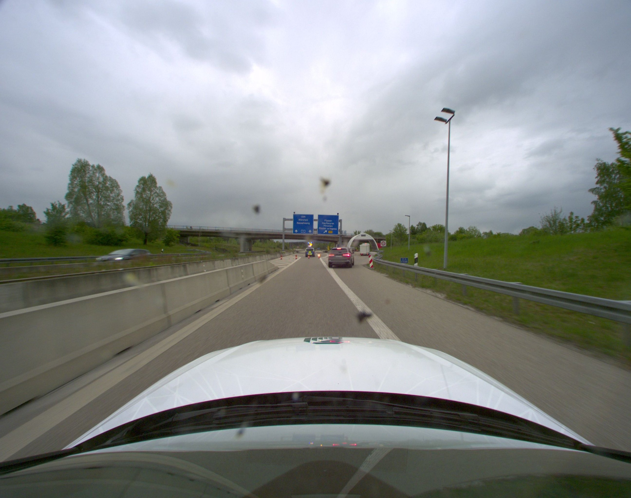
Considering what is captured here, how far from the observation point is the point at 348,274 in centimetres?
1428

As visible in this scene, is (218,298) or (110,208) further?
(110,208)

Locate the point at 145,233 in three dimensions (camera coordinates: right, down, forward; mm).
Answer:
(-35589, -2894, 48182)

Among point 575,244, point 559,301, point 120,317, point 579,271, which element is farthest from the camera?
point 575,244

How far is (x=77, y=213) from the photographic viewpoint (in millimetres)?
40292

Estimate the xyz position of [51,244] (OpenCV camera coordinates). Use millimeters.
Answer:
(-33147, -325, 29155)

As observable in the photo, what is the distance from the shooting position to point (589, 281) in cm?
815

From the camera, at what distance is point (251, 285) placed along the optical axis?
1032cm

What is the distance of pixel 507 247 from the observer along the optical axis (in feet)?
58.4

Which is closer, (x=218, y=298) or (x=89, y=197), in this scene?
(x=218, y=298)

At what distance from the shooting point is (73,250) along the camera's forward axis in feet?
95.4

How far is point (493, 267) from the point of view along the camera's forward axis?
524 inches

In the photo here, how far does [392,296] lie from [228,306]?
4.88 meters

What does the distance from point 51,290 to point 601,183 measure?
51.0m

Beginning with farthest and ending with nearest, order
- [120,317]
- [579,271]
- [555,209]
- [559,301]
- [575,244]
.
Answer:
[555,209], [575,244], [579,271], [559,301], [120,317]

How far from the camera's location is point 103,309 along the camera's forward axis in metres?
3.34

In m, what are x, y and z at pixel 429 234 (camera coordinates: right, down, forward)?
(28.74, -3.37, 62.13)

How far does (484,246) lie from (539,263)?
35.5 ft

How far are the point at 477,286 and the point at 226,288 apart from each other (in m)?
7.61

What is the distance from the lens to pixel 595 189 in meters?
31.4

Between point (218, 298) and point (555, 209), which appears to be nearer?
point (218, 298)

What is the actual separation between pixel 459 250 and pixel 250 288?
2049 centimetres

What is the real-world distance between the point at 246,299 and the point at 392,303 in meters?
4.31
